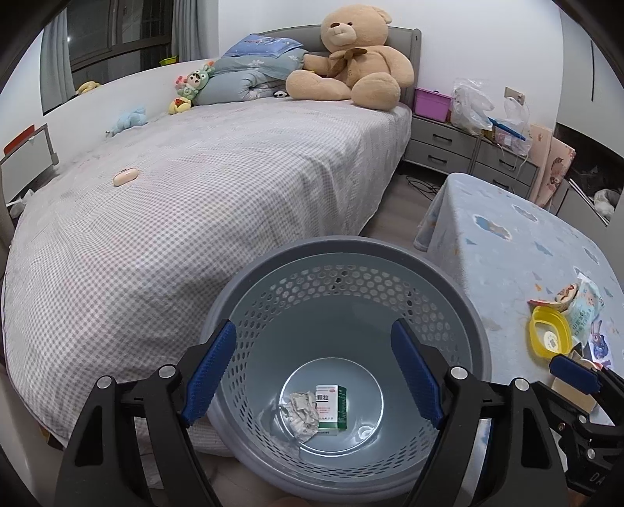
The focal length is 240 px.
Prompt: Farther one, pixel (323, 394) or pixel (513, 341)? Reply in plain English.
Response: Pixel (323, 394) is deeper.

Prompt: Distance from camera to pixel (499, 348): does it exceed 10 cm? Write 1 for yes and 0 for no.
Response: 1

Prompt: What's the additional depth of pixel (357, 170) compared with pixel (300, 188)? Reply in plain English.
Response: About 20.0 cm further away.

